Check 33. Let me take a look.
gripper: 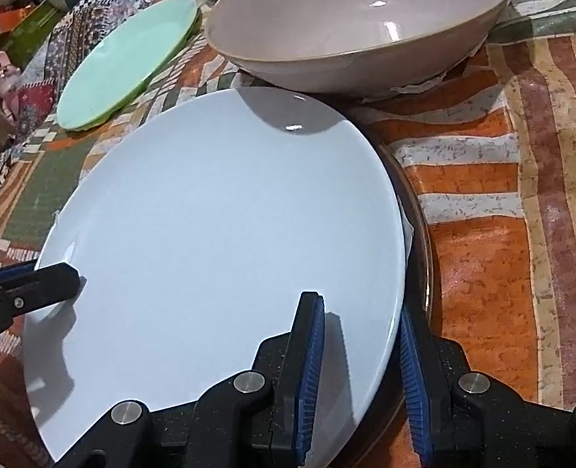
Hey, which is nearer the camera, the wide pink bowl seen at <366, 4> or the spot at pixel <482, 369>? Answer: the spot at pixel <482, 369>
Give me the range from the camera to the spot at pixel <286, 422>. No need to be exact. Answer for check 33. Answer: 7 cm
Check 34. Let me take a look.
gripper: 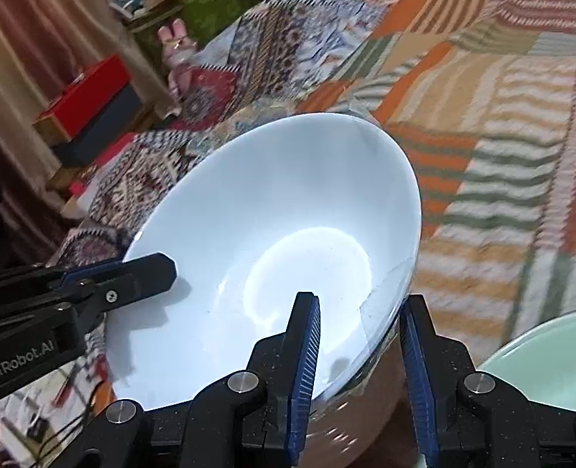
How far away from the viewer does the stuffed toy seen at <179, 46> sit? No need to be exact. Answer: 95 cm
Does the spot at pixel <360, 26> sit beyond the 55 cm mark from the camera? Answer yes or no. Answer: yes
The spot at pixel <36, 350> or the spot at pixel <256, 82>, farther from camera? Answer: the spot at pixel <256, 82>
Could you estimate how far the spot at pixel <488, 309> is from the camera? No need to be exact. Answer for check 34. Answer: 22 cm
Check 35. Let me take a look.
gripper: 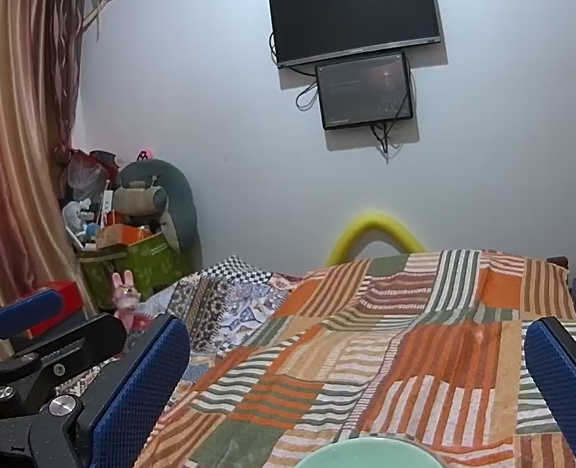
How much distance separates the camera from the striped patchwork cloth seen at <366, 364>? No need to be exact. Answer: 62 cm
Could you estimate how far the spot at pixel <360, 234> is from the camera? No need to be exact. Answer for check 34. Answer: 17 cm
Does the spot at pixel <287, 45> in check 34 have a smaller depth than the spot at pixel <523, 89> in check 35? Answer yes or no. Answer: yes
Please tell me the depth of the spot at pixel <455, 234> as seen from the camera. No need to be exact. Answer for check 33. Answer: 14 cm
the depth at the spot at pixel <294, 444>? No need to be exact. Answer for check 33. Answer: 7 cm
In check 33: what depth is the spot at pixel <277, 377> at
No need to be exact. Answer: 8 cm
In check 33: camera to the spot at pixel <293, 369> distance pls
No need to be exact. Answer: 8 cm
